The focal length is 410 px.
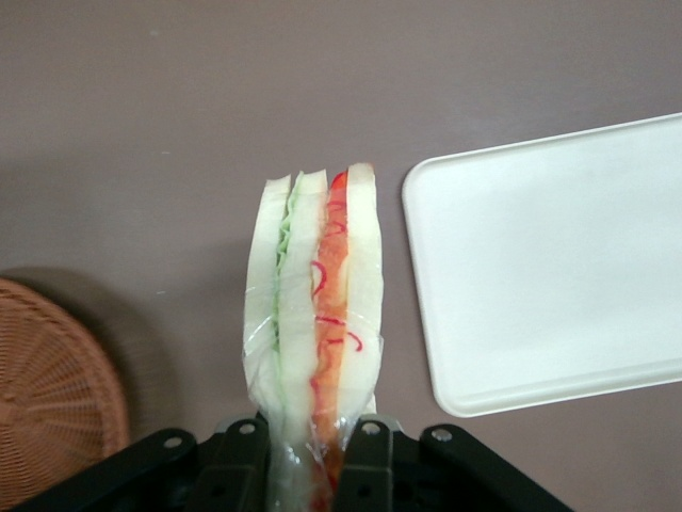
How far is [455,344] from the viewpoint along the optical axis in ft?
1.390

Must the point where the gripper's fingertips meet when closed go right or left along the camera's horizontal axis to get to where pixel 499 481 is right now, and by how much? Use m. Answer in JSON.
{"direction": "right", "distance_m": 0.047}

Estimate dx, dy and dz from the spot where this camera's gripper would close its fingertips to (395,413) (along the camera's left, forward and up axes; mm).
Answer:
(-67, 273, -108)

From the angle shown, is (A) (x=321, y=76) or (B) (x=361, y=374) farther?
(A) (x=321, y=76)

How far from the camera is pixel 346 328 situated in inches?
5.39

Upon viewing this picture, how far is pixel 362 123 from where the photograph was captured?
0.404 meters

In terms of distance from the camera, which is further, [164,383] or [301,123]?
[164,383]

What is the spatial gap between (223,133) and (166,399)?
28.2 centimetres

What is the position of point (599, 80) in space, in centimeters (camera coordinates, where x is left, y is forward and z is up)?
(-24.8, 39.8, 17.5)

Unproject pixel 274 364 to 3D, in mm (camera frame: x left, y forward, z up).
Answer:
(22, 131, -33)

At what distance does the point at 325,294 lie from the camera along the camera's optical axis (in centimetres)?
14.4

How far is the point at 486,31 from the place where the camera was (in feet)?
1.292

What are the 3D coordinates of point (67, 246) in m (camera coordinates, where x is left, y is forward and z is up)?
(0.281, 0.418, 0.015)

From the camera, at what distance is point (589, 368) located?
1.404 ft

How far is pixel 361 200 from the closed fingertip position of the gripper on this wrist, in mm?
81

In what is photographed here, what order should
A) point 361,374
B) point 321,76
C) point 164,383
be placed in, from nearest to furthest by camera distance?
point 361,374
point 321,76
point 164,383

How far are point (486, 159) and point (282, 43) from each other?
0.745 feet

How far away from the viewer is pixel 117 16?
39.4 centimetres

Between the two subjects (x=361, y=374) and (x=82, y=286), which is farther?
(x=82, y=286)

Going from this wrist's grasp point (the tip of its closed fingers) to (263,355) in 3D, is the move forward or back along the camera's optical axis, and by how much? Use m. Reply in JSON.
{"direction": "back", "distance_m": 0.029}

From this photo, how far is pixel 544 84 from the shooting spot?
0.398 metres

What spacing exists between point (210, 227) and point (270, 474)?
1.107 ft

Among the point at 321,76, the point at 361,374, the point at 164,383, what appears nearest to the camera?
the point at 361,374

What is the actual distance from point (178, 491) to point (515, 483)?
7.4cm

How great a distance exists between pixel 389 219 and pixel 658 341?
30.7 centimetres

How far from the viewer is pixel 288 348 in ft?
0.436

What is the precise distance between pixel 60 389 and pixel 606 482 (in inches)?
22.93
